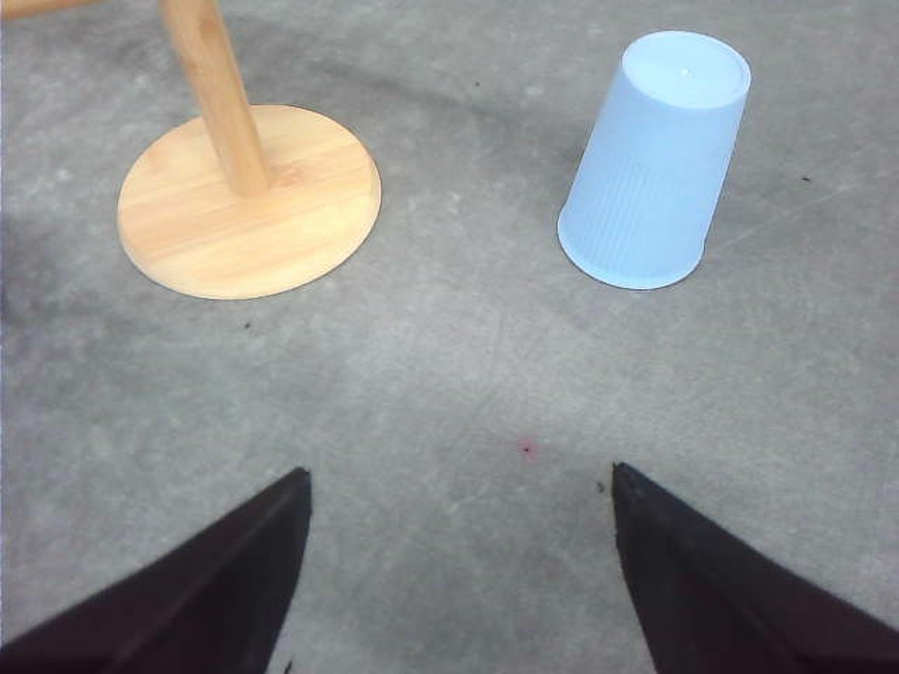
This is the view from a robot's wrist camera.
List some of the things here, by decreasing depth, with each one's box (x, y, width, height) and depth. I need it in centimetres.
wooden mug rack: [118, 0, 263, 299]; 36.3 cm
light blue plastic cup: [558, 31, 192, 258]; 31.1 cm

